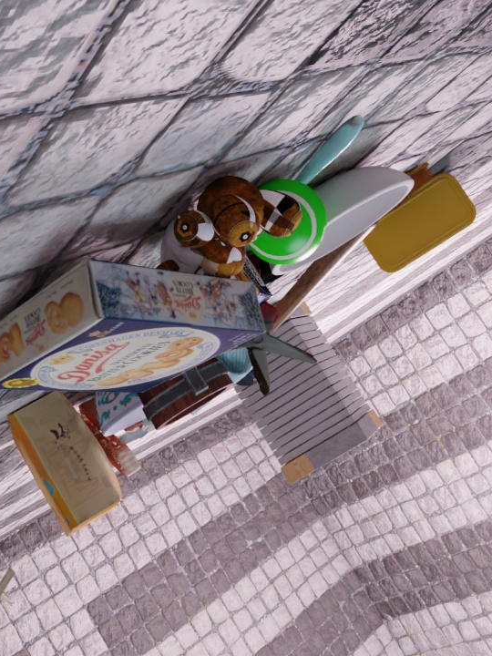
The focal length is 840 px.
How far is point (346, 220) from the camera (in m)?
0.741
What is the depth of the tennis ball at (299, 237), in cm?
63.9
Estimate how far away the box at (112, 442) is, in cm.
103.4
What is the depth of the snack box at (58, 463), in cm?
99.6
